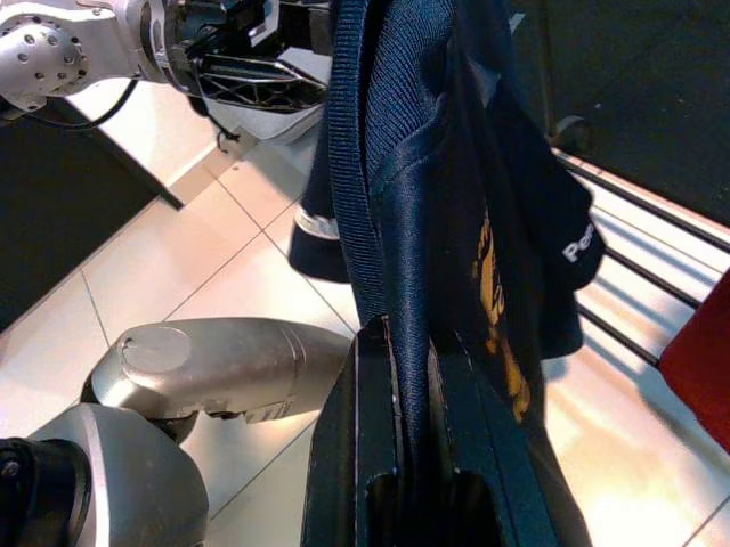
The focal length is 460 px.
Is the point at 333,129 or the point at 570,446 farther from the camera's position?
the point at 570,446

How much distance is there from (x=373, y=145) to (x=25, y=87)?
0.282m

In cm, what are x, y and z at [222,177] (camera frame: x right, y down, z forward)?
(-46.6, -29.9, 153.8)

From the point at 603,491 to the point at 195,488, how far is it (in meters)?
0.679

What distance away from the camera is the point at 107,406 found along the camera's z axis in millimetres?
290

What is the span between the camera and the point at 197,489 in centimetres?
29.8

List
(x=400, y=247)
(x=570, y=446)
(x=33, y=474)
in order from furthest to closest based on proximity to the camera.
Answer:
(x=570, y=446) > (x=33, y=474) > (x=400, y=247)

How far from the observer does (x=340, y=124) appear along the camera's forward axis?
0.109m

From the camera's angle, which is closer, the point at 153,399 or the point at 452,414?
the point at 452,414

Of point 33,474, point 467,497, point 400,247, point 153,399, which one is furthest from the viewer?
point 153,399

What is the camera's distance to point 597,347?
82.1cm

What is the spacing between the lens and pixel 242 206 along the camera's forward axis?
4.689ft

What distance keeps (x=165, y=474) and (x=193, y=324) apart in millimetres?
130

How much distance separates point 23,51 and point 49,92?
2.5 cm

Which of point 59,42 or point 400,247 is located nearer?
point 400,247

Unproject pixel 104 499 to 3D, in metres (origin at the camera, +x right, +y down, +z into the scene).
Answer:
(-0.138, 0.126, 0.246)

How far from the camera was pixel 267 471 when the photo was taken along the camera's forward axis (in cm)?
94.2

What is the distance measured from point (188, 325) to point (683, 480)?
2.476 ft

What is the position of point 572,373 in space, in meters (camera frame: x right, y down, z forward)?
(0.376, 0.191, 0.815)

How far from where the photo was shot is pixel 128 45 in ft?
0.909

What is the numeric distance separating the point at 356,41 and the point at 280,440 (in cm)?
96.2

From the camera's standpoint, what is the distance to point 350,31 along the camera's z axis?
117mm

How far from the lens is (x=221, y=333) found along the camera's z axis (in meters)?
0.387
